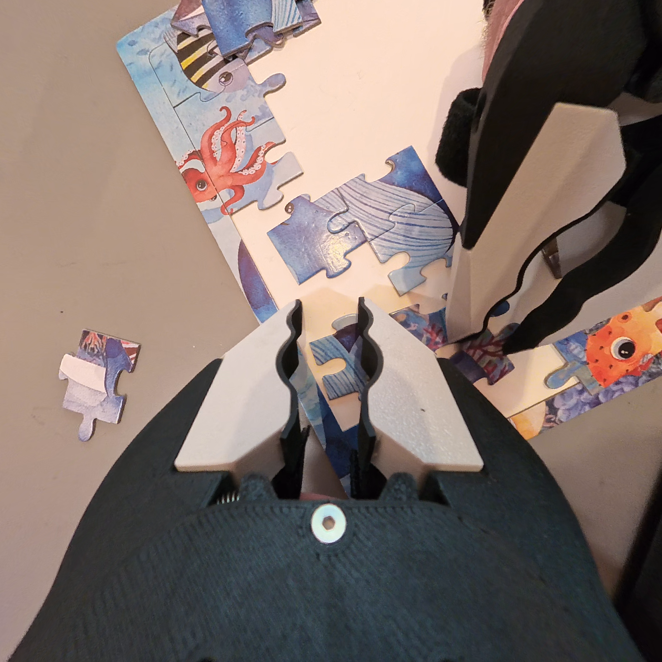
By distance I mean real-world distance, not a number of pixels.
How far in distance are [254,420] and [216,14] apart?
21.5 centimetres

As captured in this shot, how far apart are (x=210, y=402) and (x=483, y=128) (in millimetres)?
99

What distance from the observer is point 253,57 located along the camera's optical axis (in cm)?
15.4

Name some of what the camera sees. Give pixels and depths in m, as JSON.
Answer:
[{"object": "orange fish", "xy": [623, 351], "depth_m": 0.148}, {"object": "puzzle tray", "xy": [358, 107], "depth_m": 0.153}]

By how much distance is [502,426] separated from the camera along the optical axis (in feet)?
0.231

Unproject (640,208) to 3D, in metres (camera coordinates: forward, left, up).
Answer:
(0.085, -0.094, 0.037)

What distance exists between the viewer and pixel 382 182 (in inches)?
6.00

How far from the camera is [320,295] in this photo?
155 mm

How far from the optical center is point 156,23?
6.17 inches

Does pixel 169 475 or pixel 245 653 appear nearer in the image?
pixel 245 653

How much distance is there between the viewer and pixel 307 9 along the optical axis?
0.503 ft

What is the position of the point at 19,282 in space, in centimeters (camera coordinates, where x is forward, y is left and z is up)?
(16.2, 18.1, 2.8)

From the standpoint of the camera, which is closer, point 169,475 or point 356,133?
point 169,475

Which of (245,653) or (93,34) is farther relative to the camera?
(93,34)

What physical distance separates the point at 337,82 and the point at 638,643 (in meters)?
0.327

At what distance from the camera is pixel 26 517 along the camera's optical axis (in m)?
0.162

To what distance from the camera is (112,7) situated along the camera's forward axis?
0.518 feet

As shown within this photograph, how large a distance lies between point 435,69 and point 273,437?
199 millimetres
